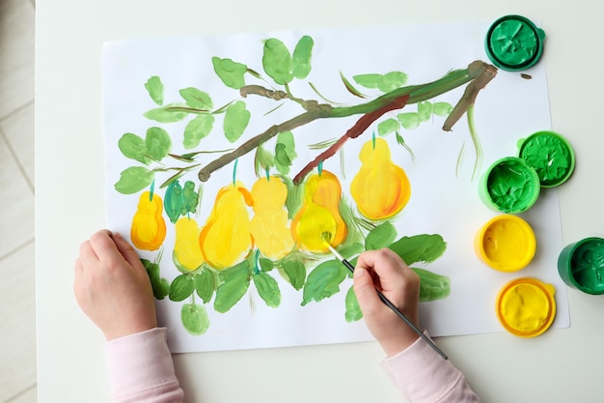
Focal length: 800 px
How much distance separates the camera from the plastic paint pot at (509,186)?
69.7 centimetres
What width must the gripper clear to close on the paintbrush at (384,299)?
0.5 centimetres
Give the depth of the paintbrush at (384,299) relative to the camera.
66.5 centimetres
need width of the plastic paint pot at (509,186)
5.2 centimetres
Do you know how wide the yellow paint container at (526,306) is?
5.1 centimetres
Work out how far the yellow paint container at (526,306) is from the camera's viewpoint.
69.6 centimetres
